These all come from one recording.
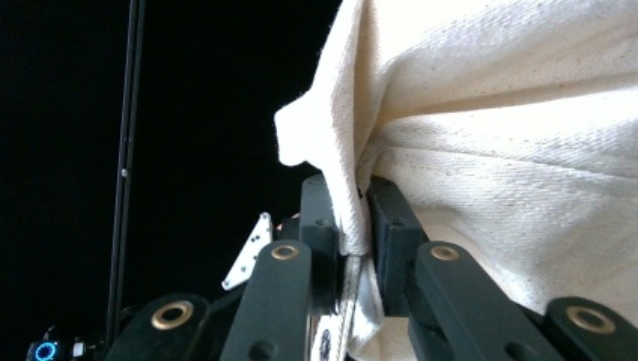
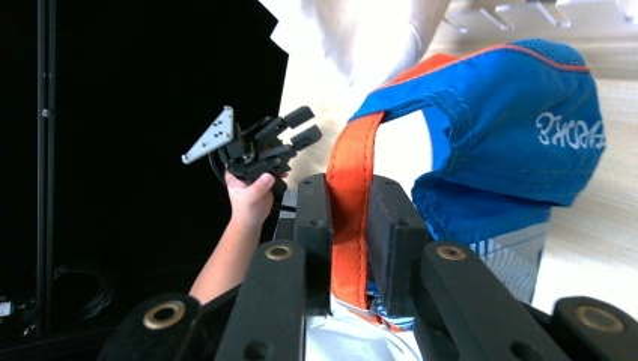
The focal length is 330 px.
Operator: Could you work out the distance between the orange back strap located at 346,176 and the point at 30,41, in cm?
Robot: 115.5cm
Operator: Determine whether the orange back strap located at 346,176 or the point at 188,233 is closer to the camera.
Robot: The orange back strap located at 346,176 is nearer.
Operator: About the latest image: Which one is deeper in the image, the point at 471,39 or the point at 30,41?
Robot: the point at 30,41
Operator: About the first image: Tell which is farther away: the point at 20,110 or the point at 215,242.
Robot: the point at 215,242
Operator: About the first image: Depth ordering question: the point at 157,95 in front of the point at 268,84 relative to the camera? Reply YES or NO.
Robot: YES
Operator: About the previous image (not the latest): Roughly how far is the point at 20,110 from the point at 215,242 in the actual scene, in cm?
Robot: Just about 70.1cm.
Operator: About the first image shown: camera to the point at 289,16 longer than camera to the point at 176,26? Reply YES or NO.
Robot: YES
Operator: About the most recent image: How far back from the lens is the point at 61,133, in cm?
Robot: It's about 97.1cm away.
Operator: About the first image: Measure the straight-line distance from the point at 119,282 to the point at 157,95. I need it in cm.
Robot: About 63.3cm, straight-line.
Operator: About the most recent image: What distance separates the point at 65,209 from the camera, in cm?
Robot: Roughly 104.0cm.
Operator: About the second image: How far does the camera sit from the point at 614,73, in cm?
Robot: The depth is 22.5cm.
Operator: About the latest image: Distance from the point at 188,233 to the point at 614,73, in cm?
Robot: The distance is about 133.1cm.
